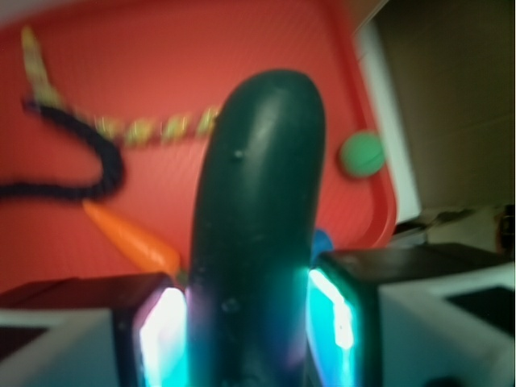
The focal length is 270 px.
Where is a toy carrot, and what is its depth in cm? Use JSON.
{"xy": [149, 253], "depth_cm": 21.4}
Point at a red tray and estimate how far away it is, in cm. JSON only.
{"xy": [130, 60], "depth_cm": 23.7}
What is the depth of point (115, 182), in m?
0.220
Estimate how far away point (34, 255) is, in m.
0.221
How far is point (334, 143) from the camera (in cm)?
26.5
